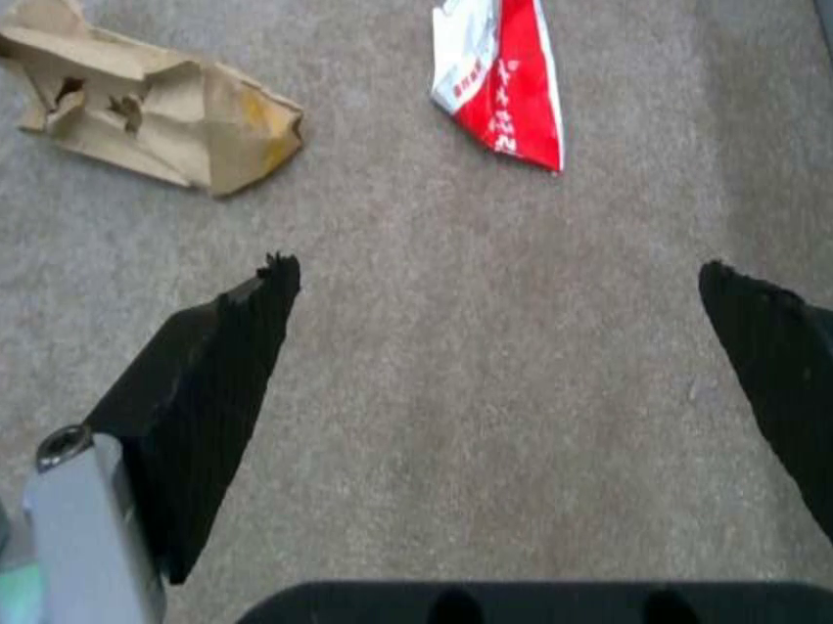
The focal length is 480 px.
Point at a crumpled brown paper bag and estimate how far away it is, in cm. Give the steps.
Location: (148, 111)
Opposite edges: (110, 163), (165, 48)
Size in pixels = sqrt((165 - 110)^2 + (163 - 48)^2) = 127 px
Actual size: about 8.3 cm
Distance = focal length * actual size / size in pixels = 480 * 8.3 / 127 = 31.4 cm
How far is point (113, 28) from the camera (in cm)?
38.3
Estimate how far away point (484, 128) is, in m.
0.342
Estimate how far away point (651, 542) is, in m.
0.267
